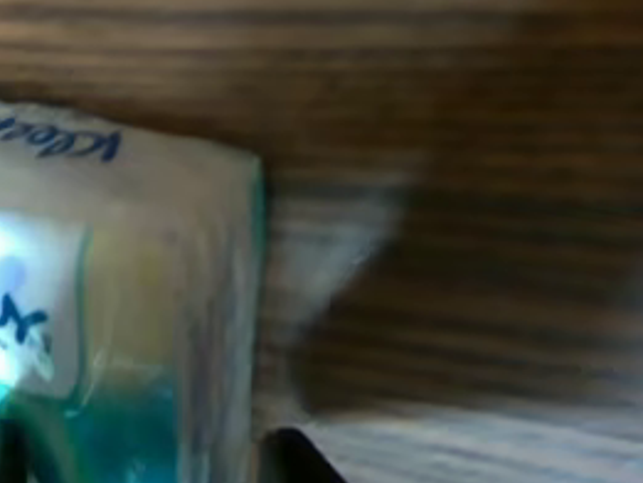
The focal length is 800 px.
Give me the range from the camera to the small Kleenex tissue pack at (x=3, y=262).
I'd say 7.4 centimeters.

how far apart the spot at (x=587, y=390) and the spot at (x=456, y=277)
roughly 1.8 centimeters

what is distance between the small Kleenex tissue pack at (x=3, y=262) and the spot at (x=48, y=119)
Somewhere around 2.2 centimeters.

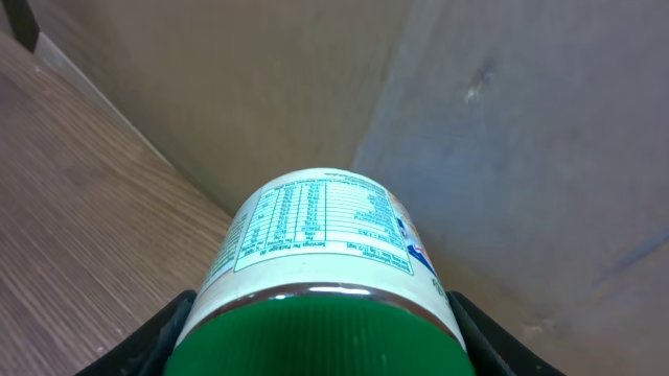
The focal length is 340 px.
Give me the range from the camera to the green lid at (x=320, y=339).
I'd say 5.6 centimeters.

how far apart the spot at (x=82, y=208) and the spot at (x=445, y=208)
roughly 32.6 centimeters

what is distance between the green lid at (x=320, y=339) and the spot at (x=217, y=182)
Somewhere around 32.0 centimeters.

